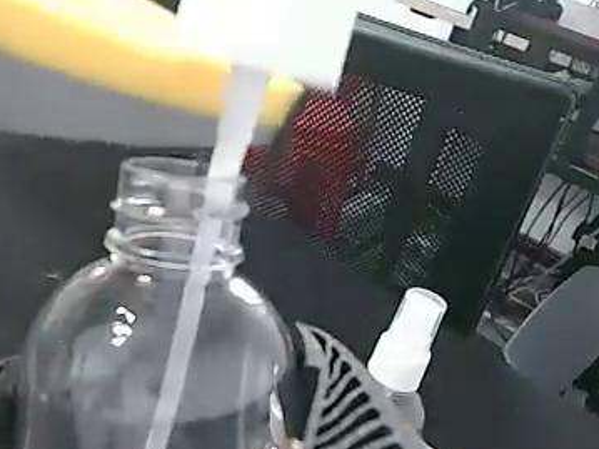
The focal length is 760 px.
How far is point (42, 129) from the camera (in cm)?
11.2
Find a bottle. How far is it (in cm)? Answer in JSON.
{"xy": [401, 358], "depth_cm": 33.4}
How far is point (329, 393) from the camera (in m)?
0.109
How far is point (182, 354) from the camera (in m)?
0.107
